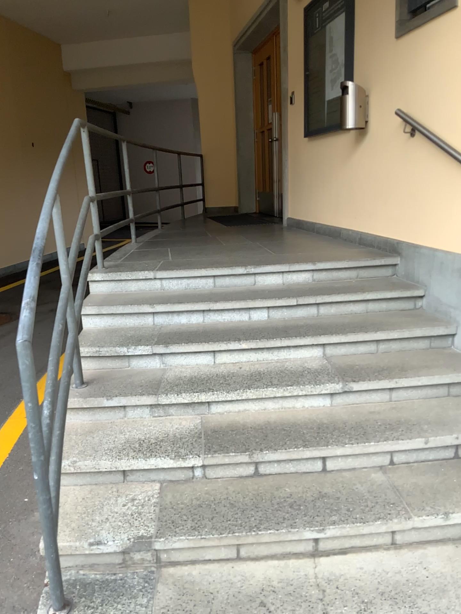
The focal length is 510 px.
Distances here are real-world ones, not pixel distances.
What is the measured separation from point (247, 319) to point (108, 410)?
37.2 inches

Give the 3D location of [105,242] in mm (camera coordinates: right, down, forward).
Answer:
(-908, -426, 3713)

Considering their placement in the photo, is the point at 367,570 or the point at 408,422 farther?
the point at 408,422

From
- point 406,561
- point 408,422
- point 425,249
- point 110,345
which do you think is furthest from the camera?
point 425,249

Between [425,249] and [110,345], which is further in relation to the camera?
[425,249]

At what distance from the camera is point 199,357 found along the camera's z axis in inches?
108

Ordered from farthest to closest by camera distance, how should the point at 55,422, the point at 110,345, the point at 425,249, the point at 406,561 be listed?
the point at 425,249, the point at 110,345, the point at 406,561, the point at 55,422

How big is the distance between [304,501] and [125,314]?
1552 millimetres

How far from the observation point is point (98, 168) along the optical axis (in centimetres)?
332

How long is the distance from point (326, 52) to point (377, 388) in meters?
3.11

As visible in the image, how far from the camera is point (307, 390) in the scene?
2.53 m

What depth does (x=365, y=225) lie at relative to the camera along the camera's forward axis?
3.86 metres

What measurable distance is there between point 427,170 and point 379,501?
194cm

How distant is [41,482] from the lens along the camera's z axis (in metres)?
1.67

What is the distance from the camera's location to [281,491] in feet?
6.90

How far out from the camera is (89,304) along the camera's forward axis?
3.11 m

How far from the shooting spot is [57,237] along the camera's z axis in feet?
7.84

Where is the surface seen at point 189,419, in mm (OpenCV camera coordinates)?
(-191, 573, 2426)

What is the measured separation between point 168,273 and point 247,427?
1313mm

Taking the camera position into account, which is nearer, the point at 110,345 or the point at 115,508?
the point at 115,508

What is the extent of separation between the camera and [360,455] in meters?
2.24

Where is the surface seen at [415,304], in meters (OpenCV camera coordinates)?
(1.13, 0.03, 3.07)

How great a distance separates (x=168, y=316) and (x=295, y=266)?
94cm
